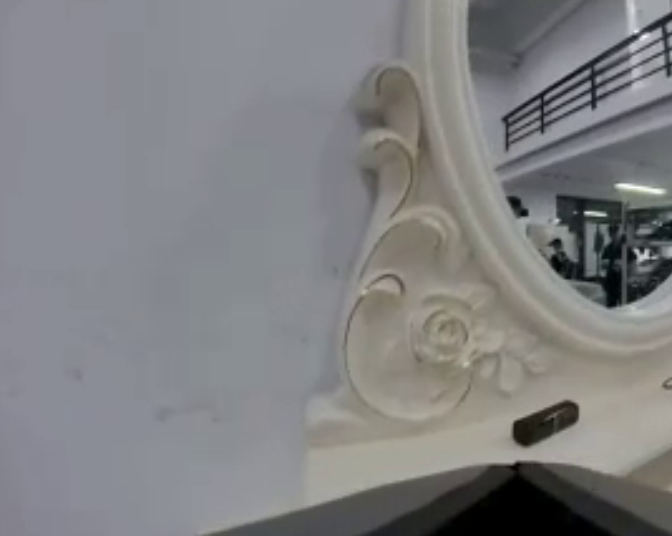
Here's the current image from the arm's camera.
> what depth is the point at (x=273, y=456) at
I'd say 14.4 in.
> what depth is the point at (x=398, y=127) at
I'd say 12.4 in.
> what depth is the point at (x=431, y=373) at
I'd say 12.7 in.
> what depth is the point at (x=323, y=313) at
I'd say 14.3 in.
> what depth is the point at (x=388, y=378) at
I'd say 12.8 in.
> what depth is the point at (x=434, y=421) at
I'd say 13.0 in.
